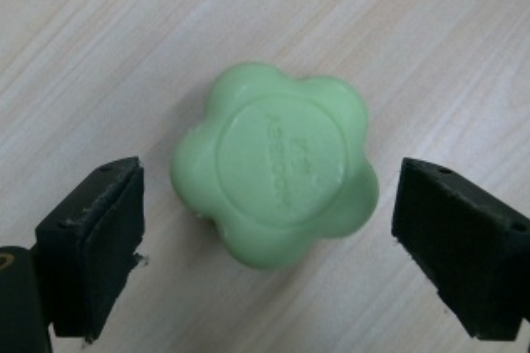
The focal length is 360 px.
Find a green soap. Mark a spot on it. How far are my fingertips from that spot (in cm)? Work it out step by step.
Where the fingertips would meet: pixel (268, 181), depth ≈ 11.4 cm
Green soap: pixel (273, 174), depth ≈ 10.5 cm
Ahead = object depth - fingertip depth = 10.5 - 11.4 = -0.9 cm
Right of the fingertips ≈ 0.1 cm
Down from the fingertips ≈ -0.2 cm
Distance = √(ahead² + right² + down²) = √((-0.9)² + 0.1² + (-0.2)²) = 0.9 cm
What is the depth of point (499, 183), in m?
0.144
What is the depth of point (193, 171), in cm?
10.6
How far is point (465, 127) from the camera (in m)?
0.145
